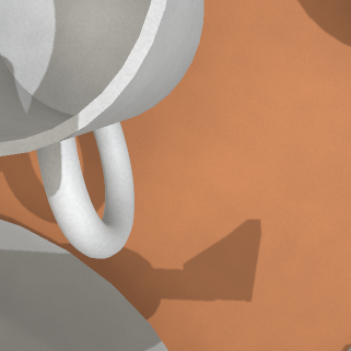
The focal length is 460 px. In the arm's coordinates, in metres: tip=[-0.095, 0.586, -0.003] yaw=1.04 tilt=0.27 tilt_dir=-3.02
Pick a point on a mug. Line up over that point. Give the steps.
Mug: pixel (12, 33)
Going straight down, the gripper lands at: (186, 204)
Error right in the image ≈ -0.066 m
Error up in the image ≈ 0.065 m
Image right, in the arm's axes = (cos(yaw), sin(yaw)) = (cos(1.04), sin(1.04)) = (0.506, 0.862)
Image up, in the arm's axes = (-sin(yaw), cos(yaw)) = (-0.862, 0.506)
Move = error right · image right + error up · image up = -0.066 · (0.506, 0.862) + 0.065 · (-0.862, 0.506) = (-0.089, -0.024) m
Goal = tip + move = (-0.095, 0.586) + (-0.089, -0.024) = (-0.184, 0.562) m
Distance to move = √((-0.089)² + (-0.024)²) = 0.092 m
Lined up before the move (within 0.02 m)? 0.092 ≥ 0.02, so no
